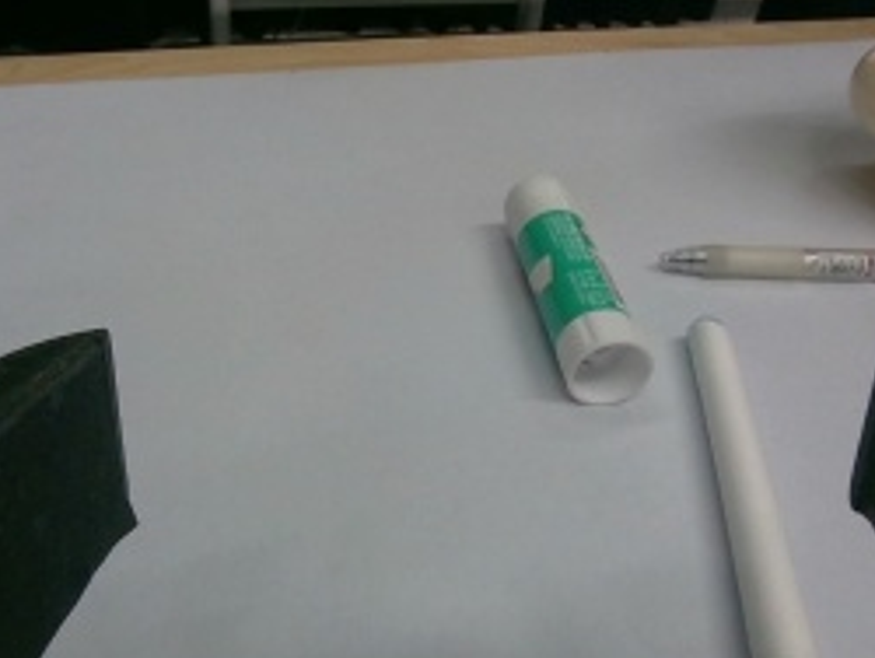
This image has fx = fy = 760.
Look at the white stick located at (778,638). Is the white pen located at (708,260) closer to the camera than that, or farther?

Farther.

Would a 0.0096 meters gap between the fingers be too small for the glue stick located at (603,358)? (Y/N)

Y.

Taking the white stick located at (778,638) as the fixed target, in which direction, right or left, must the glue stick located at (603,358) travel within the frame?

Right.

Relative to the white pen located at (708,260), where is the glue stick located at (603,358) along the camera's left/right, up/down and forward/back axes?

Left by 0.054 meters; down by 0.034 meters; back by 0.060 meters.

